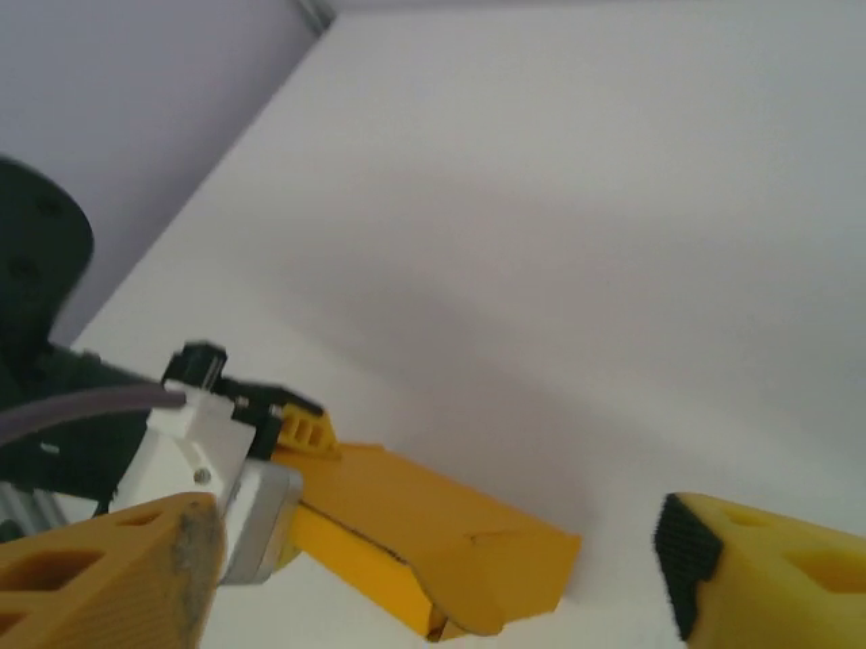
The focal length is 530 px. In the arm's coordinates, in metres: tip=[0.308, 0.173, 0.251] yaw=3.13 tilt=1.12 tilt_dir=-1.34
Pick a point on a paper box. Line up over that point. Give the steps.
Paper box: at (433, 534)
Where the gripper would land: (640, 629)
Offset right in the image ≈ -0.055 m
Offset up in the image ≈ 0.027 m
Image right, in the arm's axes = (cos(yaw), sin(yaw)) = (cos(3.13), sin(3.13)) = (-1.000, 0.012)
Image up, in the arm's axes = (-sin(yaw), cos(yaw)) = (-0.012, -1.000)
Move = offset right × image right + offset up × image up = -0.055 × (-1.000, 0.012) + 0.027 × (-0.012, -1.000) = (0.055, -0.028) m
New position = tip + move = (0.308, 0.173) + (0.055, -0.028) = (0.363, 0.145) m
Length of the move = √(0.055² + (-0.028)²) = 0.062 m
Lined up before the move (within 0.02 m)? 0.062 ≥ 0.02, so no
